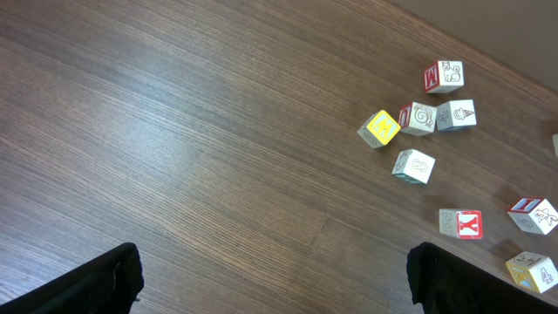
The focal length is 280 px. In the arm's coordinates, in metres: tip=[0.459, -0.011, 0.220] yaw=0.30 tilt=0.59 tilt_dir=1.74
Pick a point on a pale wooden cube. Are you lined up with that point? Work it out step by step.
Pale wooden cube: at (534, 214)
Spot straight below the gripper: (261, 213)
Offset right in the image ≈ 0.307 m
Offset up in the image ≈ 0.000 m
Image right, in the arm's axes = (cos(yaw), sin(yaw)) = (cos(0.30), sin(0.30)) = (0.955, 0.296)
Image up, in the arm's axes = (-sin(yaw), cos(yaw)) = (-0.296, 0.955)
Move = offset right × image right + offset up × image up = 0.307 × (0.955, 0.296) + 0.000 × (-0.296, 0.955) = (0.293, 0.091) m
New position = tip + move = (0.459, -0.011) + (0.293, 0.091) = (0.752, 0.080) m
Length of the move = √(0.293² + 0.091²) = 0.307 m
Lined up (within 0.02 m)? 0.307 ≥ 0.02, so no
